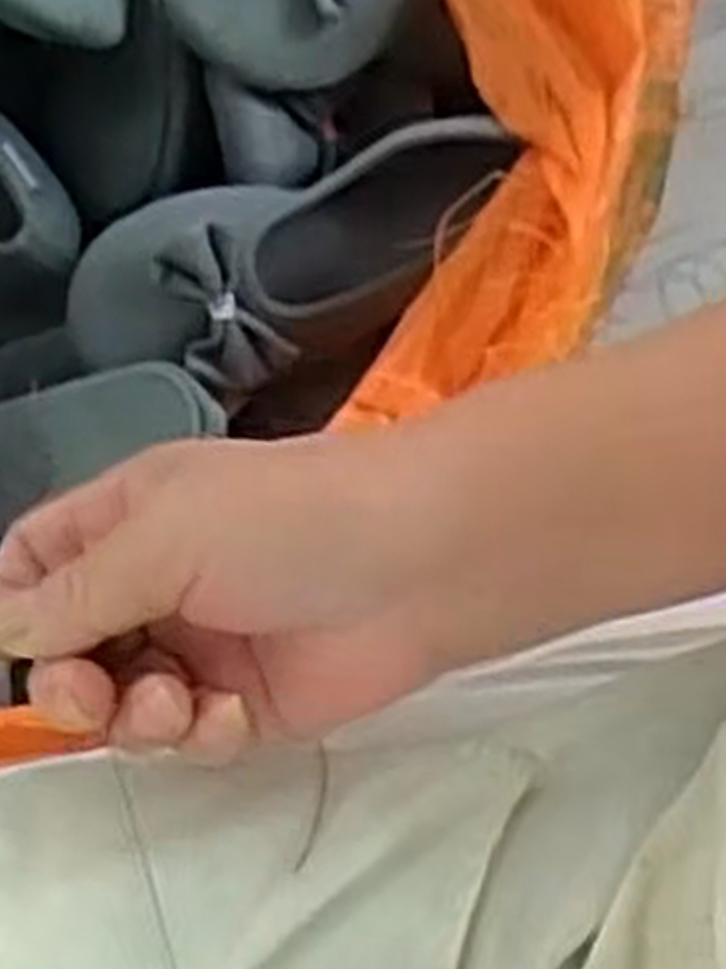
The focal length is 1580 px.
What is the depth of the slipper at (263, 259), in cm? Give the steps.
Opposite edges: (68, 297), (512, 160)
Real size across the view ≈ 21.1 cm
Size in the image = sqrt((512 - 68)^2 + (297 - 160)^2) = 465 px
Distance = focal length * real size / size in the image = 1580 * 21.1 / 465 = 71.7 cm
